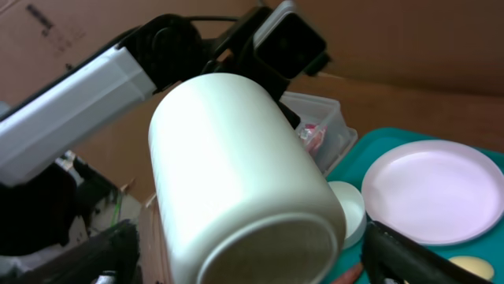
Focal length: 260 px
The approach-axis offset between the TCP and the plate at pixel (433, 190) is 25.7 cm.
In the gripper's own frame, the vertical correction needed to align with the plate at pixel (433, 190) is 16.3 cm down.
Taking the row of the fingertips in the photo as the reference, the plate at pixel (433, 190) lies above it.
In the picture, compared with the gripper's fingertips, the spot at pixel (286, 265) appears lower.
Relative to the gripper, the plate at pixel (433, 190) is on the right.
